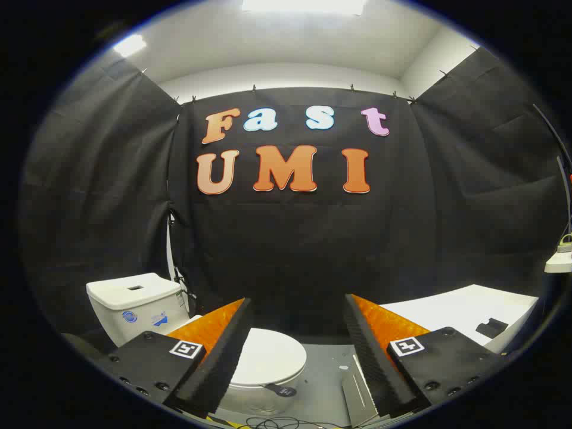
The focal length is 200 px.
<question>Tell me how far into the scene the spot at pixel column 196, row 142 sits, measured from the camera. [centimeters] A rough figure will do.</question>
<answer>About 142 centimeters.</answer>
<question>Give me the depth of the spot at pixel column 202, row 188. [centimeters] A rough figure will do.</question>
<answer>About 137 centimeters.</answer>
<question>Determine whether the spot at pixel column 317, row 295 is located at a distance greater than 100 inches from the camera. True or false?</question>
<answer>False.</answer>
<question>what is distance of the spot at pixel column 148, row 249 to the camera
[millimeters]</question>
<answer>About 1100 millimeters.</answer>
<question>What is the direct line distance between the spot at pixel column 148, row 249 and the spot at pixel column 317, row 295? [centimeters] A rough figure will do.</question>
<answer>About 125 centimeters.</answer>
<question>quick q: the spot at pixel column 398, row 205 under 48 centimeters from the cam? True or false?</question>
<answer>False.</answer>
